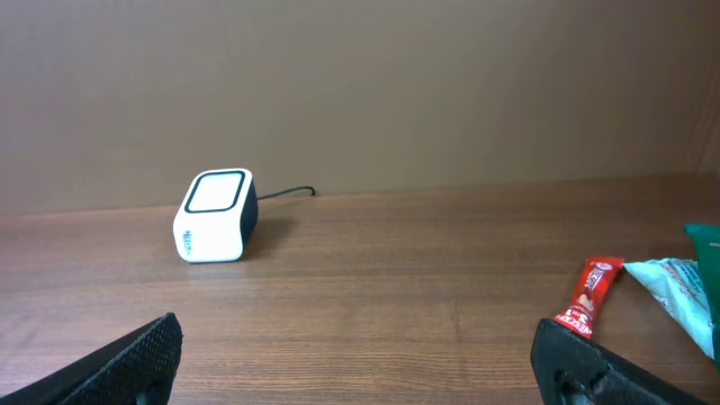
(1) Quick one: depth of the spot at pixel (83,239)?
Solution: Measured from the camera, the spot at pixel (83,239) is 0.573 m away.
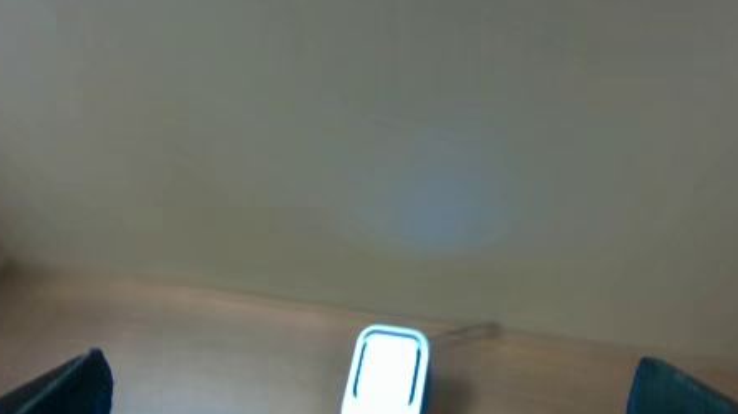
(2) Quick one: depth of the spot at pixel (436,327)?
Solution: Measured from the camera, the spot at pixel (436,327) is 0.761 m away.
